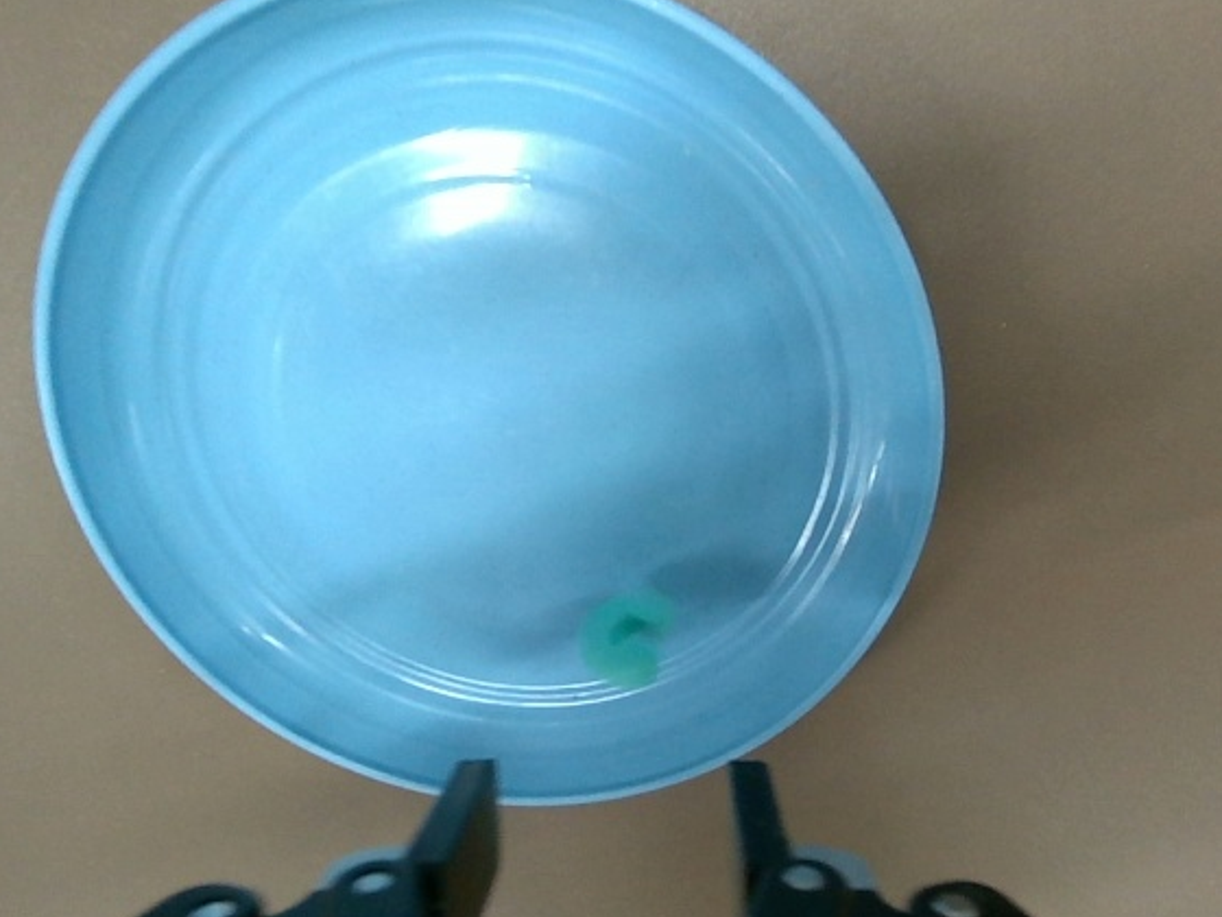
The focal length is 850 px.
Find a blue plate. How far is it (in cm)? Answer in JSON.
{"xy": [489, 356], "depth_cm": 19.8}
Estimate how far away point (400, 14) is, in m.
0.161
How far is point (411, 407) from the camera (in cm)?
20.3
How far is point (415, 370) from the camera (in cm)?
20.0
